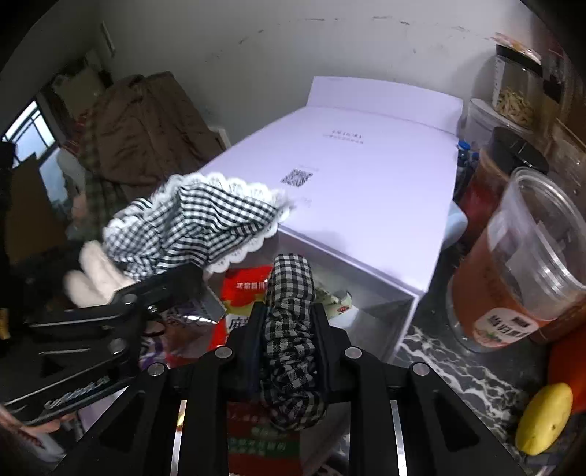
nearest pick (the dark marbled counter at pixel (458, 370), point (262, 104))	dark marbled counter at pixel (458, 370)
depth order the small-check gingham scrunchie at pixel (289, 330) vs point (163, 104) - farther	point (163, 104)
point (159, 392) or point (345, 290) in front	point (159, 392)
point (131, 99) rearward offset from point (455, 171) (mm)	270
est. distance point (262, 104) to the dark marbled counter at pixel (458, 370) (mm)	574
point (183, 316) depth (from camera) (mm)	123
